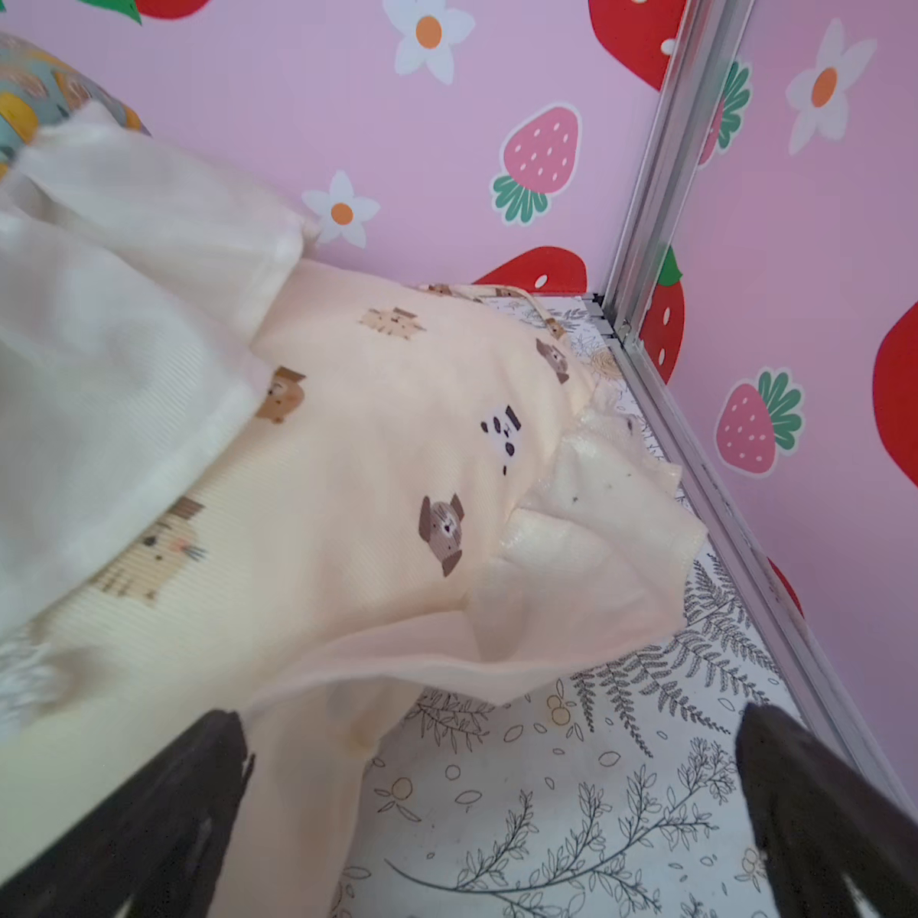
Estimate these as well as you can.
The pale ruffle seen at 41,380 on the left side of the tool? Yes.
The small-animal pillowcase seen at 399,445: nearer than 20 cm to the end effector's fingertips? Yes.
In the eye-in-hand camera, how far vertically is the pale ruffle seen at 41,380 from the gripper's approach line (cm)? Leave out the unit. Use signs: + is down. -4.6
